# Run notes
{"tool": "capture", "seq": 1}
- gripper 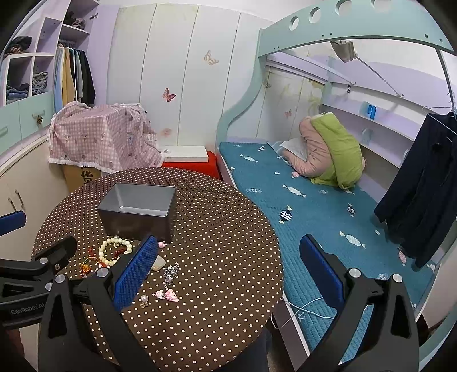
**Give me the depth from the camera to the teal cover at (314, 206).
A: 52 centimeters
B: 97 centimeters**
B

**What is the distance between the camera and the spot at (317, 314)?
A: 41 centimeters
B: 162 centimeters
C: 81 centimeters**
A

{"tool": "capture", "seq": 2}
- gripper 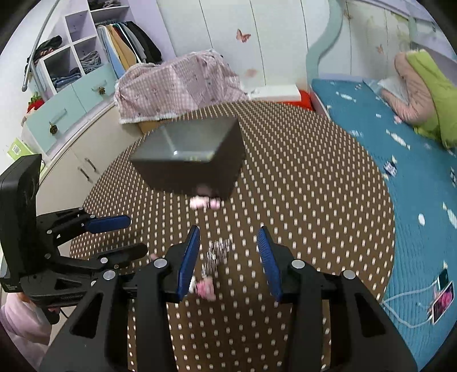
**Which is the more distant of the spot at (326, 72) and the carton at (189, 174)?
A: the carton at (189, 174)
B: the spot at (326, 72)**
B

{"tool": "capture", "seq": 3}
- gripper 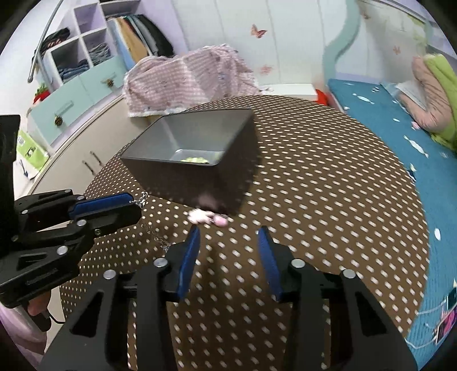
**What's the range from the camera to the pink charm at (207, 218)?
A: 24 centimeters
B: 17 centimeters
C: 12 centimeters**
B

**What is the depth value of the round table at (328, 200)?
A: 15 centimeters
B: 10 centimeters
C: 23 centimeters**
A

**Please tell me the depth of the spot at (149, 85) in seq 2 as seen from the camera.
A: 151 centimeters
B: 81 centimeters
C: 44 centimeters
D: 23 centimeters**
B

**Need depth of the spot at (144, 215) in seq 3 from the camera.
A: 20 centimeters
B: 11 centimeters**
A

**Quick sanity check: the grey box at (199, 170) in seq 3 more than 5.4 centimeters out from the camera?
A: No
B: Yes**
B

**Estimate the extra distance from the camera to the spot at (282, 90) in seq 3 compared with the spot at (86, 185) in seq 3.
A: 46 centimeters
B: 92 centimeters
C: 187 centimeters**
A

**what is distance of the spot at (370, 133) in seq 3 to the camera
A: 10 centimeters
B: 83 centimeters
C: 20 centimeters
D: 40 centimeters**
C

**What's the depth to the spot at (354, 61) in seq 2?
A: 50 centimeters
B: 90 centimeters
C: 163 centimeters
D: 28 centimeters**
B

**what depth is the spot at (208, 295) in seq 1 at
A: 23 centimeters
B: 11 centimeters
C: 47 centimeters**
A

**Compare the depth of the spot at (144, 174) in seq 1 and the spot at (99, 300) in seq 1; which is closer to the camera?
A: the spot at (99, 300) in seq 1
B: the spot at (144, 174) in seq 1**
A

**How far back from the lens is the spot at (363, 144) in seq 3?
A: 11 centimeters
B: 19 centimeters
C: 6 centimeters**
B

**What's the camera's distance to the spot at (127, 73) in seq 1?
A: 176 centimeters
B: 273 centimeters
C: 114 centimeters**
C

